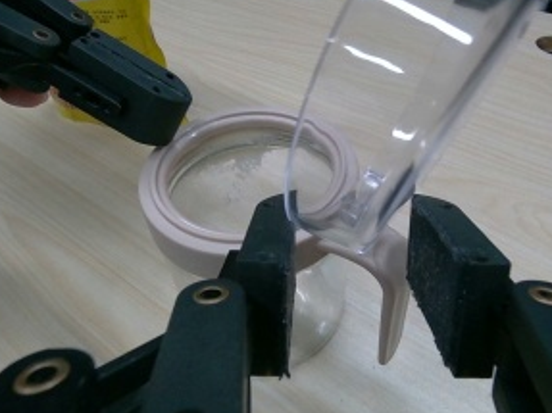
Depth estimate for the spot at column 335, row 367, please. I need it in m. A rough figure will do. 0.19 metres
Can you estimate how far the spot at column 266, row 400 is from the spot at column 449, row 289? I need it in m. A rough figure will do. 0.14 metres
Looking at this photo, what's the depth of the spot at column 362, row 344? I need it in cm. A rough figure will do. 20 centimetres
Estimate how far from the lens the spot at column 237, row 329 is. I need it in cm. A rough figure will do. 6 centimetres
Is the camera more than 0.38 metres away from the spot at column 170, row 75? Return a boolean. False
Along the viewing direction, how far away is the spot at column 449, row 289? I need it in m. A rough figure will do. 0.07 metres
